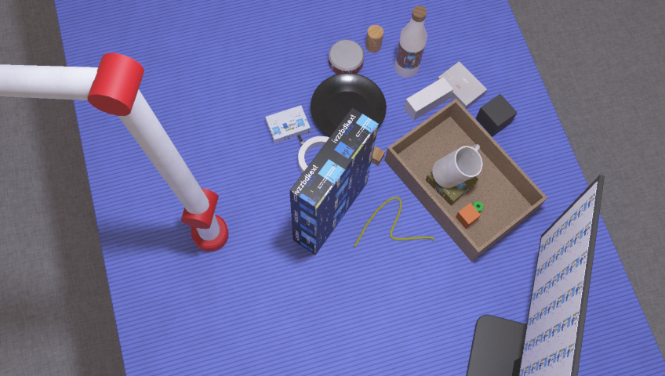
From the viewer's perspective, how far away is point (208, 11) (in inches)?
73.02

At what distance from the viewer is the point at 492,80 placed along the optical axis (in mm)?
1809

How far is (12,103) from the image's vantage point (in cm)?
256.0

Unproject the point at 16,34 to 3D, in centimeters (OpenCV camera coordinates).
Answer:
(-110.7, -53.8, 265.4)

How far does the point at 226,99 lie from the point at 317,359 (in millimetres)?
637

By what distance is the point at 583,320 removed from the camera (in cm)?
115.7

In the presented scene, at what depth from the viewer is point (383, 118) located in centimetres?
173.8

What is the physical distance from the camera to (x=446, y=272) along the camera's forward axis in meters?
1.637

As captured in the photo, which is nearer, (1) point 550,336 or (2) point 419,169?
(1) point 550,336

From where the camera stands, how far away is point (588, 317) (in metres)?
1.611

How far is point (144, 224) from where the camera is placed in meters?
1.657

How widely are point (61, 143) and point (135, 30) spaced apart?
0.836 meters

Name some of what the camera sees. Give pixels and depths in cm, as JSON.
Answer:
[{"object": "box", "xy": [288, 124], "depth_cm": 172.7}, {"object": "cube", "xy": [377, 156], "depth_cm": 170.0}]

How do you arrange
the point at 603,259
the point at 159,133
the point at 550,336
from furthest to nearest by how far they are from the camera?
the point at 603,259 > the point at 550,336 > the point at 159,133

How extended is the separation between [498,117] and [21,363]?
1.570 metres

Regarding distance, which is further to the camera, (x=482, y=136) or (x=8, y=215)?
(x=8, y=215)

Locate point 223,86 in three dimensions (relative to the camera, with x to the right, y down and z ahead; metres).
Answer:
(-0.258, -0.239, 1.782)

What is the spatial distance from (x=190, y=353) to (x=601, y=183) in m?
0.873
